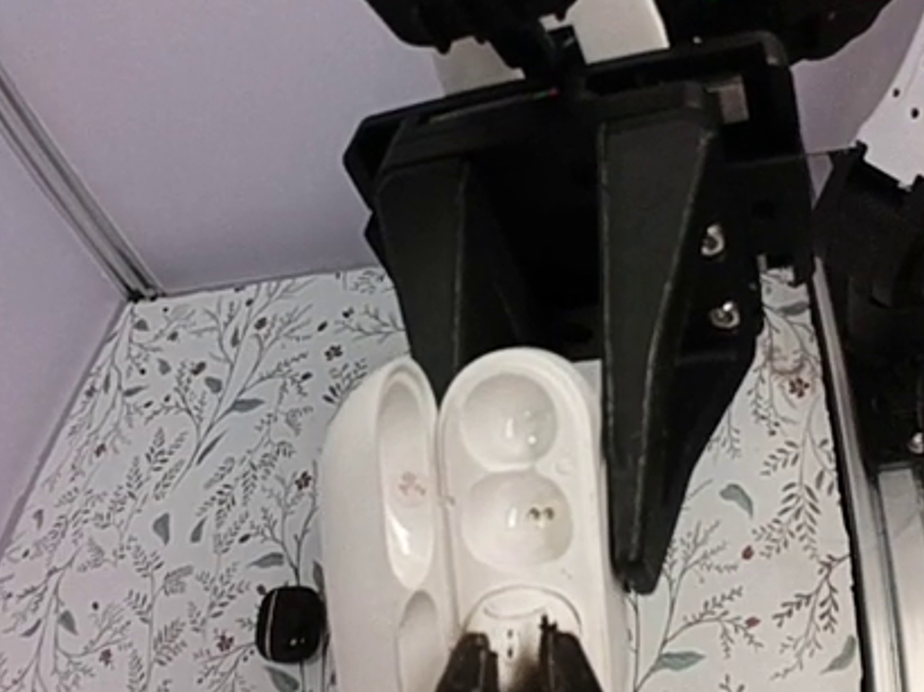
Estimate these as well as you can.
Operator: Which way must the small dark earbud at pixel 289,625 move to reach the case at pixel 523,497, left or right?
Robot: right
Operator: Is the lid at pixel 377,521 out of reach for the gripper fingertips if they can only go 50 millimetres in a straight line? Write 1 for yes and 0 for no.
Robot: 0
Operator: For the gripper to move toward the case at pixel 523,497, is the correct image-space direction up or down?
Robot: up
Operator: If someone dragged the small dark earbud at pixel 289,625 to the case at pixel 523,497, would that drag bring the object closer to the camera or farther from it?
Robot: closer
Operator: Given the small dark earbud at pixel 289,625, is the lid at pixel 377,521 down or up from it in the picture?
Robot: up
